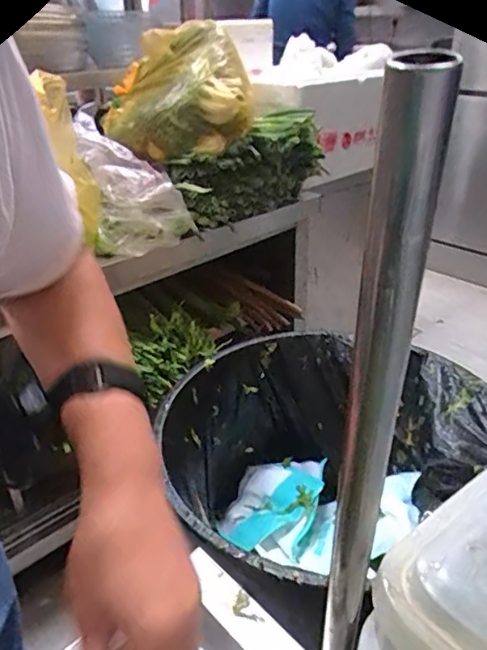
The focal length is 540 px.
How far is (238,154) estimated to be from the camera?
1.205 meters

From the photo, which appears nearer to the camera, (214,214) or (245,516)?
(245,516)

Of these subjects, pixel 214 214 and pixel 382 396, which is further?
pixel 214 214

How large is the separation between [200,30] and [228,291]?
0.664 meters

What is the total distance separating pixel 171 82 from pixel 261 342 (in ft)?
2.133

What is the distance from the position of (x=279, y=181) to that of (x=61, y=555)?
967 millimetres

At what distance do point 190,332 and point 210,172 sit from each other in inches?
14.35

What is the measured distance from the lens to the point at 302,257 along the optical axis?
72.06 inches

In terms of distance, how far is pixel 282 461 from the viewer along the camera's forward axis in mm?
985

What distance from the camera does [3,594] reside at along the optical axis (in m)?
0.571

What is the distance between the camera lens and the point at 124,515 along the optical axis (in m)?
0.311

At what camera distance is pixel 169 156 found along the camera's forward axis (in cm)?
120.3

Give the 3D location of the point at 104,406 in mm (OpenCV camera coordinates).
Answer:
(-89, 52, 346)

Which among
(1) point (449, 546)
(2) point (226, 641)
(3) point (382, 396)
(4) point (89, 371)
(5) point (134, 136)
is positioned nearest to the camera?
(3) point (382, 396)

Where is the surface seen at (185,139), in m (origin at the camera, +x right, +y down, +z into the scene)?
(-0.124, -0.398, 1.150)

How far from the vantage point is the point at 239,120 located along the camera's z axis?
1198 millimetres

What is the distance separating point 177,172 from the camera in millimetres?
1225

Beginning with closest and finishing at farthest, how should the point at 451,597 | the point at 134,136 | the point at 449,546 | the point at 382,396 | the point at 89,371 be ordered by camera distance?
the point at 382,396 → the point at 451,597 → the point at 449,546 → the point at 89,371 → the point at 134,136

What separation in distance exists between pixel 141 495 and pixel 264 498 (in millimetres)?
641

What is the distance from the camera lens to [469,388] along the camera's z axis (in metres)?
0.786

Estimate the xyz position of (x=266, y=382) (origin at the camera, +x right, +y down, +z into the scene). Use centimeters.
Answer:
(4.1, 10.3, 97.4)

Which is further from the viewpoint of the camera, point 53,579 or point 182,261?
point 182,261

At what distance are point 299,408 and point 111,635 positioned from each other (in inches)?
26.87
